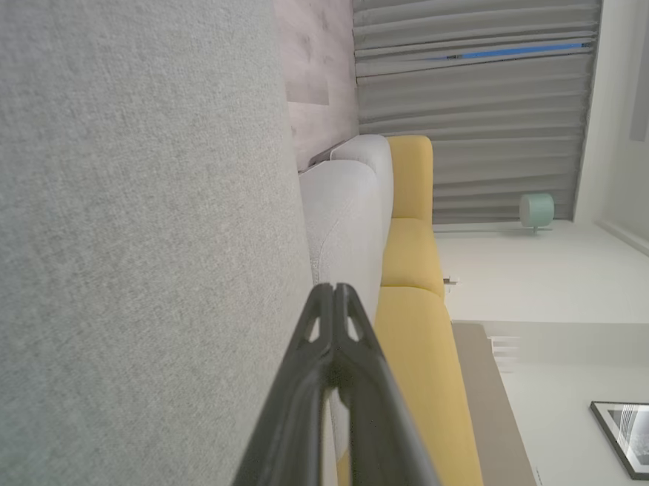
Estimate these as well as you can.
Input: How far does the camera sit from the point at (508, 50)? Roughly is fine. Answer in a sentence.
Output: The point at (508, 50) is at a depth of 312 cm.
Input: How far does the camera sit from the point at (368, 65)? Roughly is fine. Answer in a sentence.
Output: The point at (368, 65) is at a depth of 338 cm.
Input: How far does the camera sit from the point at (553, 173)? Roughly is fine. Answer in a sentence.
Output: The point at (553, 173) is at a depth of 335 cm.
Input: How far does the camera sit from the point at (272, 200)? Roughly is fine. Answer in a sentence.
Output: The point at (272, 200) is at a depth of 30 cm.
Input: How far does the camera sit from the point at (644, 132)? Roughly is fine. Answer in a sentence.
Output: The point at (644, 132) is at a depth of 277 cm.
